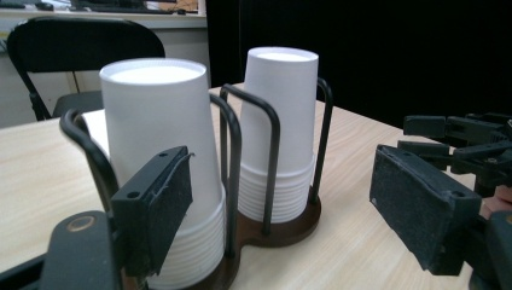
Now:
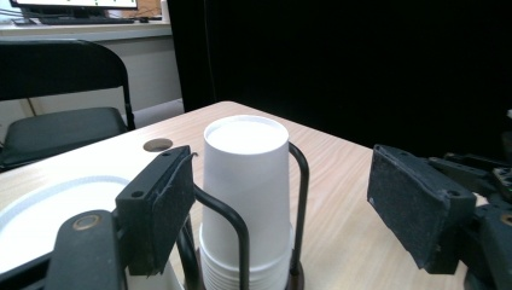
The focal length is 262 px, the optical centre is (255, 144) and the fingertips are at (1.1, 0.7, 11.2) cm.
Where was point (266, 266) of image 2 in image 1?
[291, 174]
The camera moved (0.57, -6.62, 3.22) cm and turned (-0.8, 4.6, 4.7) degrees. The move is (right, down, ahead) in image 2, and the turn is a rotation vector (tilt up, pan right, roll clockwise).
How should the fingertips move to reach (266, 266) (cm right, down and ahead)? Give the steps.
Same point in image 1: (291, 174)
Lens distortion: small
Without the rotation = (291, 174) rotated by (0.8, -4.6, -4.7) degrees = (272, 168)
Parallax in y = 168 - 266 = -98 px
Pixels from centre = 168 - 144 = 24 px
Depth = (focal length * move down - pixels from centre * move ahead) / parallax = (262 * (-6.62) - 24 * 3.22) / (-98) = (-1734.44 - 77.28) / (-98) = -1811.72 / (-98) = 18.5 cm
Right of the camera = (x - centre x) * depth / focal length = (266 - 255) * 18.5 / 262 = 0.8 cm
Down from the camera = (y - centre y) * depth / focal length = (266 - 144) * 18.5 / 262 = 8.6 cm
Offset = (right, down, depth) - fingertips = (0.8, 8.6, 18.5) - (1.1, 0.7, 11.2) = (-0.3, 7.9, 7.3) cm
Would the fingertips close on that exact spot? no
